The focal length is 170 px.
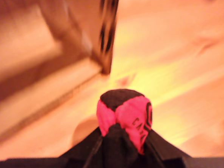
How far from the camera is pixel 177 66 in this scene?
210mm

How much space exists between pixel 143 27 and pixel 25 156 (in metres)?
0.209

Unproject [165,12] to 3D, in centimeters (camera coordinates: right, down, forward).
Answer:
(8.4, -11.0, 26.7)

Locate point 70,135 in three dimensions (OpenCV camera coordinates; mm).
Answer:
(-37, 47, 156)

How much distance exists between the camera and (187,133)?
6.52 inches

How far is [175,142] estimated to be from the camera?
6.29 inches

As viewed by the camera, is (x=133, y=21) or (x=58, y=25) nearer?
(x=58, y=25)

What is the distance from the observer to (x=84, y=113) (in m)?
0.168

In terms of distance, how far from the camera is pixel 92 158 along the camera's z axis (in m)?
0.079

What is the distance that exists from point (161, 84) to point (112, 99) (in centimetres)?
11.6

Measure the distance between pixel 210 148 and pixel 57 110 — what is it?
15.0 centimetres

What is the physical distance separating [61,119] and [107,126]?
0.088 m

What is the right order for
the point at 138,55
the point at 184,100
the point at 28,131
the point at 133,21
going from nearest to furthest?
the point at 28,131, the point at 184,100, the point at 138,55, the point at 133,21

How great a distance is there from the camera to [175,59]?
8.51 inches

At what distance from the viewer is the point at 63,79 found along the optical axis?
18.3 cm

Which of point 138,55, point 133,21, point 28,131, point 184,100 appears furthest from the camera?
point 133,21

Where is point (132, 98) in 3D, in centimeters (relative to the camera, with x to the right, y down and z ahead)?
(1.1, 0.8, 9.0)

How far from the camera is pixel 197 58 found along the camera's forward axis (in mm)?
220

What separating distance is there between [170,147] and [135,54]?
14.8 cm

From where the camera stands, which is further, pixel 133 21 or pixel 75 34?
pixel 133 21

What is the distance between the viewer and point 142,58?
21.2 cm

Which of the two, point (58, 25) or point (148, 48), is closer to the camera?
point (58, 25)

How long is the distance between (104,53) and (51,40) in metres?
0.060
